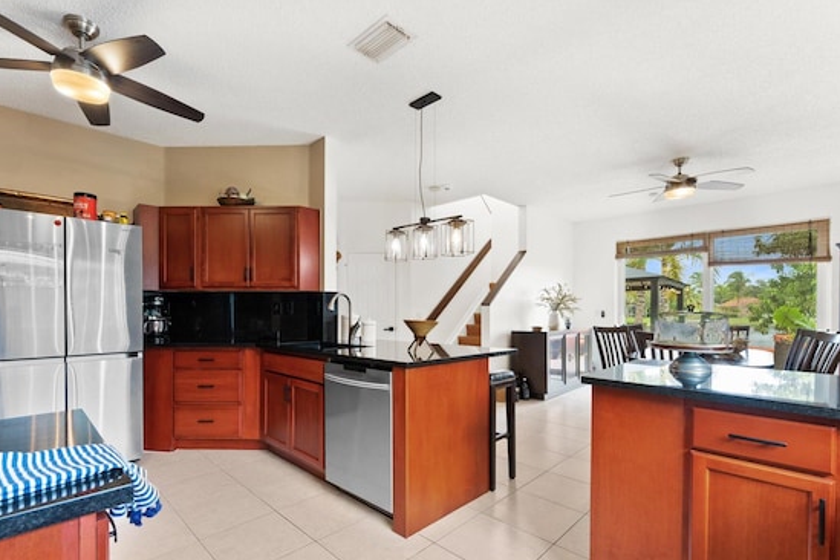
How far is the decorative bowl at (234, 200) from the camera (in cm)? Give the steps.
Endpoints: (217, 201), (255, 201)
Physical size ≈ 34.3 cm
Apparent size = 255 − 217 = 38 px
Focal length ≈ 410 px
Distance from the camera = focal length × physical size ÷ apparent size = 410 × 34.3 ÷ 38 = 370.1 cm
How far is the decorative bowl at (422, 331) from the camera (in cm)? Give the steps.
Endpoints: (404, 323), (437, 323)
Physical size ≈ 22.3 cm
Apparent size = 437 − 404 = 33 px
Distance from the camera = focal length × physical size ÷ apparent size = 410 × 22.3 ÷ 33 = 277.1 cm
